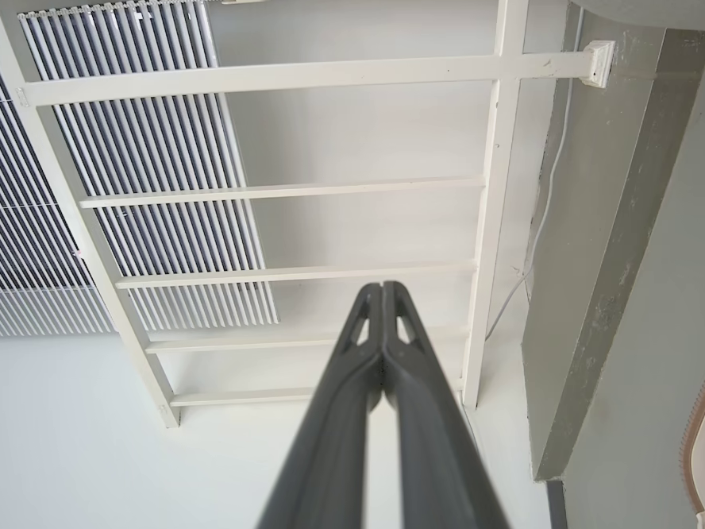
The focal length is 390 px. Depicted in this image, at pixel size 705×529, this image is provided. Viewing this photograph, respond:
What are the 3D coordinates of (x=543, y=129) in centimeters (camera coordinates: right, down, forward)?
(41.3, -29.0, 81.6)

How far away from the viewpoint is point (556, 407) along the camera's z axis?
902 mm

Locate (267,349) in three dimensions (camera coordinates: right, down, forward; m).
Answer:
(-0.239, 0.240, 1.110)

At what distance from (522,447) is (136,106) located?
1.250 m

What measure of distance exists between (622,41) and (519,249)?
1.739 ft

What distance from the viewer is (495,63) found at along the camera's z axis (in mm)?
646

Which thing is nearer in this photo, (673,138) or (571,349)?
(673,138)

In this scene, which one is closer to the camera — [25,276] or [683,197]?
[683,197]

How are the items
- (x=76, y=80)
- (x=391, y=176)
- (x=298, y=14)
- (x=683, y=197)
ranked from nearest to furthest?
(x=683, y=197) → (x=76, y=80) → (x=298, y=14) → (x=391, y=176)

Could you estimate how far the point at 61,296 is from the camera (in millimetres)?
1096

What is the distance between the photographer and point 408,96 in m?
0.881

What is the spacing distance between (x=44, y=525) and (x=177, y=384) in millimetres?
518

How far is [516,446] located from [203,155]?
3.590 ft

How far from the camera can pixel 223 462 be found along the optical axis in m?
1.067

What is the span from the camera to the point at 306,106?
2.916 ft

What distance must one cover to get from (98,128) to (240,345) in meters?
0.581

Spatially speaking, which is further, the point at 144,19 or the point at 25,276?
the point at 25,276

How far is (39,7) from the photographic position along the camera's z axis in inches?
27.12

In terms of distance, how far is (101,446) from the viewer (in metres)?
1.092

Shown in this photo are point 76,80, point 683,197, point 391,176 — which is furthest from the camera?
point 391,176

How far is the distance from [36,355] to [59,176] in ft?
2.308

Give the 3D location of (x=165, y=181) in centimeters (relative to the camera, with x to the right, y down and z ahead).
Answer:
(-39.8, -17.7, 84.4)

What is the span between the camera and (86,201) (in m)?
0.816
